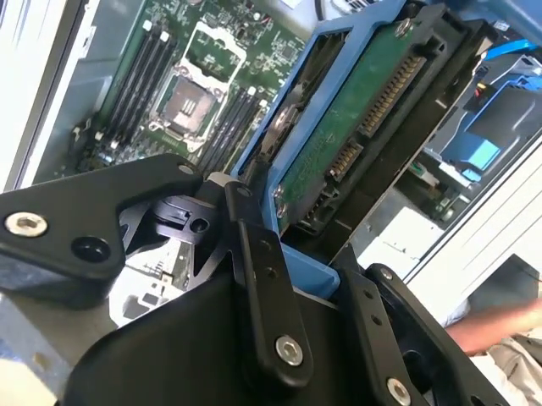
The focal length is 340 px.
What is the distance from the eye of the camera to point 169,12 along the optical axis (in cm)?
39.6

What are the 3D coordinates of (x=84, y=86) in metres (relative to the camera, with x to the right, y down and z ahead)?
(-0.195, -0.121, 0.350)

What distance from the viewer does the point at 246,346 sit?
2.61 inches

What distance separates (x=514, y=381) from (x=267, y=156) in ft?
3.68

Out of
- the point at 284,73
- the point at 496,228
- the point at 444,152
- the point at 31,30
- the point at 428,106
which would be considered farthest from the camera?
the point at 496,228

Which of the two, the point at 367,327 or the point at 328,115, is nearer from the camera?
the point at 367,327

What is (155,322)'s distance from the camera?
6.6 centimetres

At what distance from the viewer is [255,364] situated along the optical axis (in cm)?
6.1

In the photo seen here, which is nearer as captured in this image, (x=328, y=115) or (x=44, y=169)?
(x=328, y=115)

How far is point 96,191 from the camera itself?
0.08 metres

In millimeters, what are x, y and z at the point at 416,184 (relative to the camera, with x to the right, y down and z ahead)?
(189, -22, 431)

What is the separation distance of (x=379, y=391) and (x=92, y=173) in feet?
0.28

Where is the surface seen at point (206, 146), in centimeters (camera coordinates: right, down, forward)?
(-8.7, -7.5, 46.0)

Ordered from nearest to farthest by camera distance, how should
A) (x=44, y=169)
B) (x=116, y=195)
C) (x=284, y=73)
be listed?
1. (x=116, y=195)
2. (x=44, y=169)
3. (x=284, y=73)

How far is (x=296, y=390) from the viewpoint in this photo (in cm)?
6.0

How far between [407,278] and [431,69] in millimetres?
341

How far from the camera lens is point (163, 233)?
0.346ft

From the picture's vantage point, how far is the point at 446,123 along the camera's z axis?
0.35 m

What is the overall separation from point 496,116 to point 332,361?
1.393 ft

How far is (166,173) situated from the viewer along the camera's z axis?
0.335ft

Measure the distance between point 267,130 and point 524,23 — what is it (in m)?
0.12

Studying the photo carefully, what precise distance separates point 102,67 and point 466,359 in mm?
412
